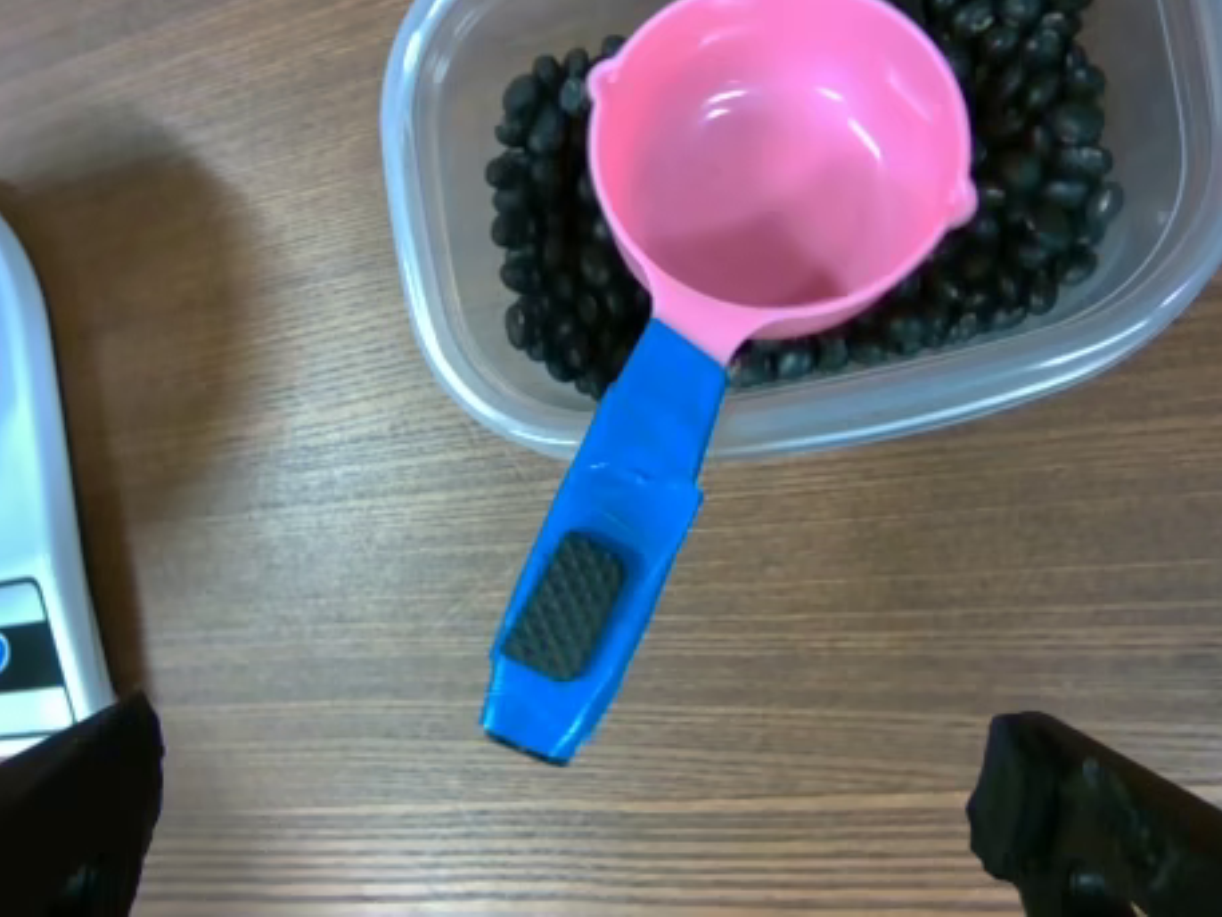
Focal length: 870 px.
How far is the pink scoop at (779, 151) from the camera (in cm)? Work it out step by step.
Real span ≈ 7.5 cm
Opposite edges: (610, 224), (951, 78)
Apparent span = sqrt((951 - 610)^2 + (224 - 78)^2) = 371 px
Depth = focal length * real span / apparent span = 870 * 7.5 / 371 = 17.6 cm
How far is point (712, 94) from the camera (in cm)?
19.2
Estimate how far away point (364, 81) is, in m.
0.273
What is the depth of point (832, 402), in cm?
16.2
